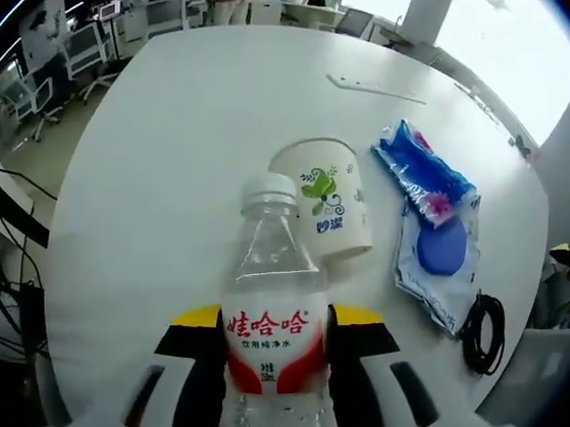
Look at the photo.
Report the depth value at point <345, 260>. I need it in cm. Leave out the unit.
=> 17.2
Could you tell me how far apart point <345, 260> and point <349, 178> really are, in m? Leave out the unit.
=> 0.071
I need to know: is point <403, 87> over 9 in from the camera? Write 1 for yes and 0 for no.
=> 1
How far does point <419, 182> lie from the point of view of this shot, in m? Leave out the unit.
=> 0.211
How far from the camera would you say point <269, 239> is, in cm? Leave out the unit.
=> 9.8
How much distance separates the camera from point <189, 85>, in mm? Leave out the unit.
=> 282
